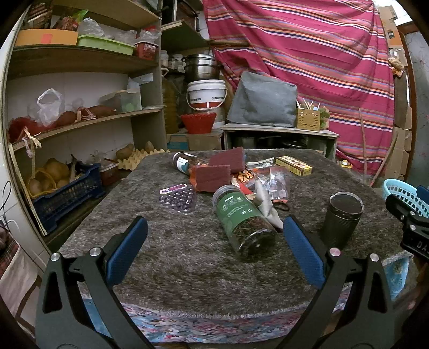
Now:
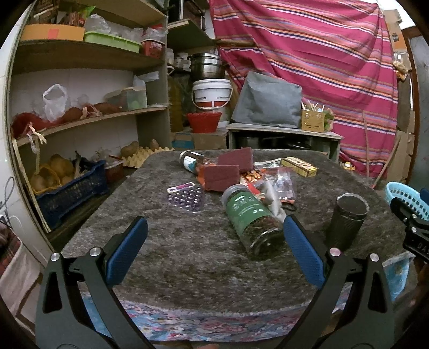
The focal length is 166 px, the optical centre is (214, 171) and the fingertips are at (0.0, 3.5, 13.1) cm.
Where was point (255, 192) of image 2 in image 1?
[247, 192]
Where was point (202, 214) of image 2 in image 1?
[193, 215]
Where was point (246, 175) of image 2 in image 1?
[237, 175]
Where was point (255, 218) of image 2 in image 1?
[244, 219]
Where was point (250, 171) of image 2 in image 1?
[242, 171]
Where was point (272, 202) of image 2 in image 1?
[262, 202]
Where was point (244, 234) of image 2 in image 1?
[232, 235]
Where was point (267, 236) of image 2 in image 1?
[255, 237]
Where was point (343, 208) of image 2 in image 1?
[336, 208]
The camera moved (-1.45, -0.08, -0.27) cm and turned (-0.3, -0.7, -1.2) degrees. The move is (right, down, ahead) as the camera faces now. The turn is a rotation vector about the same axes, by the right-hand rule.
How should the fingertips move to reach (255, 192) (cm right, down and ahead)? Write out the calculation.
In image 1: (247, 192)
Lens distortion: small
With the camera's turn undone = (247, 192) rotated by (0.3, 0.7, 1.2) degrees = (249, 192)
Shift in x = 249 − 255 = -6 px, too small to triangulate
Depth ≈ 33.5 cm
Right of the camera ≈ 8.5 cm
Down from the camera ≈ 4.3 cm
From the fingertips = (right, down, depth) − fingertips = (8.5, 4.3, 33.5) − (0.0, 3.5, 13.1) = (8.5, 0.8, 20.4) cm
Between the fingers? no
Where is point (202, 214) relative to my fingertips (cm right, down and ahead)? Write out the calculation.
In image 1: (193, 215)
Lens distortion: small
With the camera's turn undone = (193, 215) rotated by (0.3, 0.7, 1.2) degrees = (194, 214)
Shift in x = 194 − 202 = -8 px, too small to triangulate
Depth ≈ 29.9 cm
Right of the camera ≈ -2.2 cm
Down from the camera ≈ 7.9 cm
From the fingertips = (right, down, depth) − fingertips = (-2.2, 7.9, 29.9) − (0.0, 3.5, 13.1) = (-2.2, 4.4, 16.8) cm
Between the fingers? no
